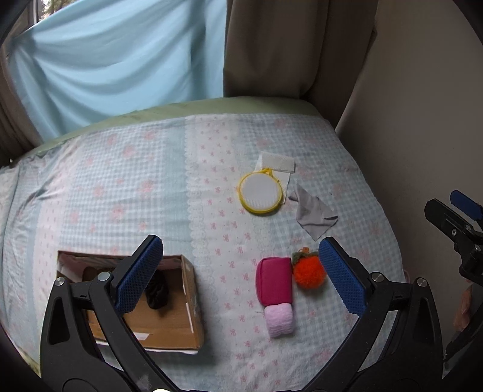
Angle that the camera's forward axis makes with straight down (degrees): 28
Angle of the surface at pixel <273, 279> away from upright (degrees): 82
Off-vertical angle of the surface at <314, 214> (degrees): 89
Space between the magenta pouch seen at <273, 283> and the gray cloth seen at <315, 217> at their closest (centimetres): 9.7
